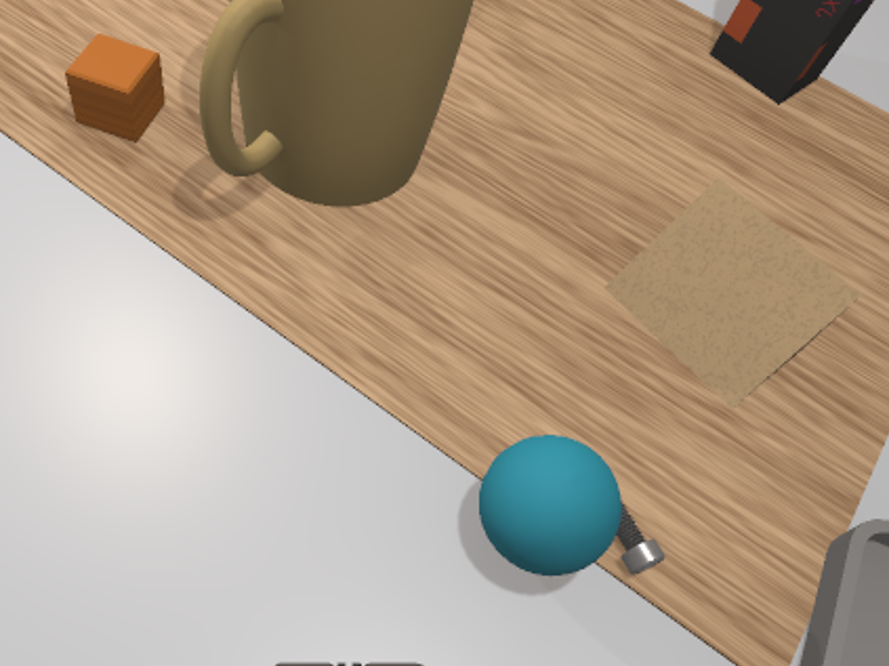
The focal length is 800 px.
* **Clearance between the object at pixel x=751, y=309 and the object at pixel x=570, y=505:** 7.9 cm
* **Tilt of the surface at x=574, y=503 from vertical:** 69°
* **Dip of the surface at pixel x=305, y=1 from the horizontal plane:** 89°
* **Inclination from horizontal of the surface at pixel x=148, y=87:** 89°
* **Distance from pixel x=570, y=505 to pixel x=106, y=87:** 23.2 cm
